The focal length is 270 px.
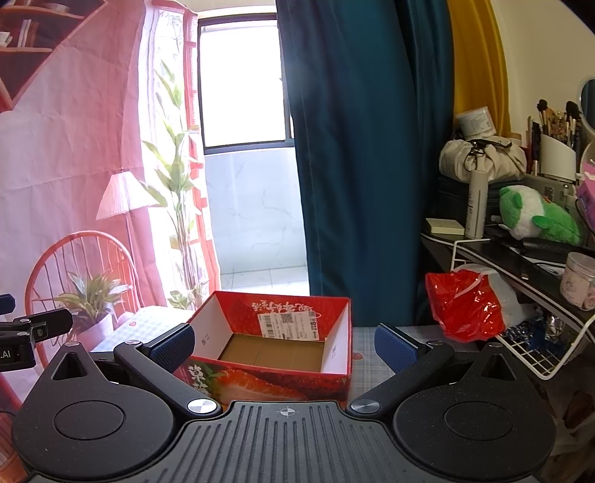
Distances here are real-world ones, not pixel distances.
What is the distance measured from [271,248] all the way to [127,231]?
1631 mm

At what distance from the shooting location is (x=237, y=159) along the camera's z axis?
2.061 m

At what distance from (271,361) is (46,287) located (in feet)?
1.838

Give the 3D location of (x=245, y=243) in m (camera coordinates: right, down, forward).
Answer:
(-0.316, -0.138, 2.300)

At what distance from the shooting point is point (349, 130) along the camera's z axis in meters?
0.531

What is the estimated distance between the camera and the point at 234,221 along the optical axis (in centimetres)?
222.8

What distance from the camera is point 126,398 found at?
5.3 centimetres

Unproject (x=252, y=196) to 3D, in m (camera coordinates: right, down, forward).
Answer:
(-0.247, -0.508, 2.171)

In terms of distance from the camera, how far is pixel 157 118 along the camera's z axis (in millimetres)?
817

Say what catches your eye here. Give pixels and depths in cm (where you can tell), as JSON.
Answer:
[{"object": "red box", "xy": [275, 308], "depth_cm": 60.3}, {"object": "red plastic bag", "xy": [465, 305], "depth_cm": 41.6}, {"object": "white wire rack", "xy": [547, 357]}, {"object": "white bottle", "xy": [476, 204], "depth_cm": 48.6}, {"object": "plush toy", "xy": [536, 215]}]

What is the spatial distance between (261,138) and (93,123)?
1722 mm

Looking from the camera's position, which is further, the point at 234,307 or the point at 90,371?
the point at 234,307

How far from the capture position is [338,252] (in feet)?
2.159

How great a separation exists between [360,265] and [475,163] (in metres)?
0.383

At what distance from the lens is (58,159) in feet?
1.547

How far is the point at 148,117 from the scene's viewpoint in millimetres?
769

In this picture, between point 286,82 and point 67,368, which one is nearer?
point 67,368

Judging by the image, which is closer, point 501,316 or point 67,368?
point 67,368
